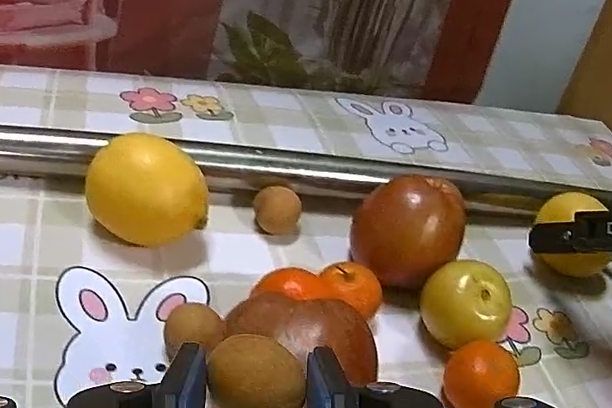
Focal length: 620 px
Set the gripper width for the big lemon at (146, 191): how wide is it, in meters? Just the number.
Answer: 0.056
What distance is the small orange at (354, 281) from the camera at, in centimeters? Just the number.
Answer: 29.2
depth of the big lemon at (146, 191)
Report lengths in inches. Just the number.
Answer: 11.4
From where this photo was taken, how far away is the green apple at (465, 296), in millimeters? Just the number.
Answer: 282
